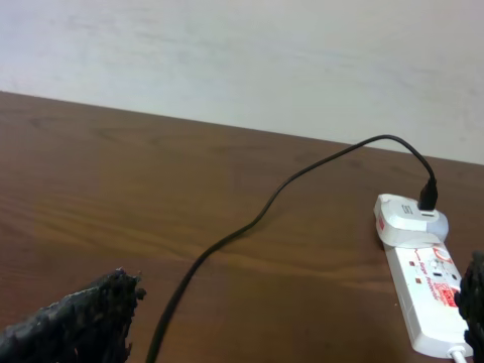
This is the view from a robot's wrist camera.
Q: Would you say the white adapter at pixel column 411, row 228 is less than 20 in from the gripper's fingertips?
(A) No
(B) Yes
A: B
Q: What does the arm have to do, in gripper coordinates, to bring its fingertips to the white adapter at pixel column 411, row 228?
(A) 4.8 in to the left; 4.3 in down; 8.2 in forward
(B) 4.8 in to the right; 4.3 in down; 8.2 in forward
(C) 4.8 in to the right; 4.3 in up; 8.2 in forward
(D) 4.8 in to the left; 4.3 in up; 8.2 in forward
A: B
